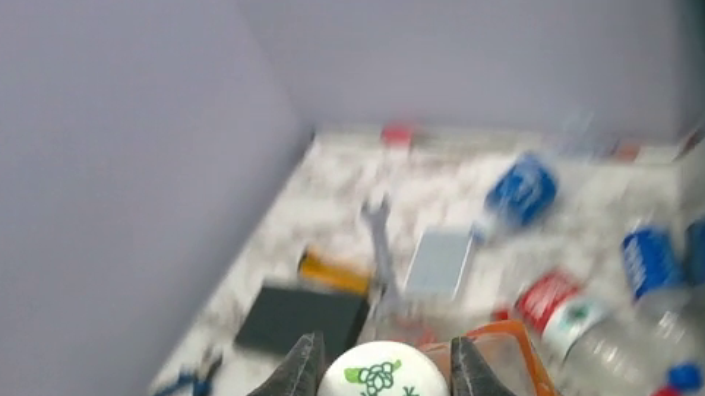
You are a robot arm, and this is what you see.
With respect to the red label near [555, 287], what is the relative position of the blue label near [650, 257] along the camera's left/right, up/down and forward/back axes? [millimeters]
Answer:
Right 92 mm, up 30 mm and back 20 mm
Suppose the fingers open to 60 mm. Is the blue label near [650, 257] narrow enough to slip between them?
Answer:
Yes
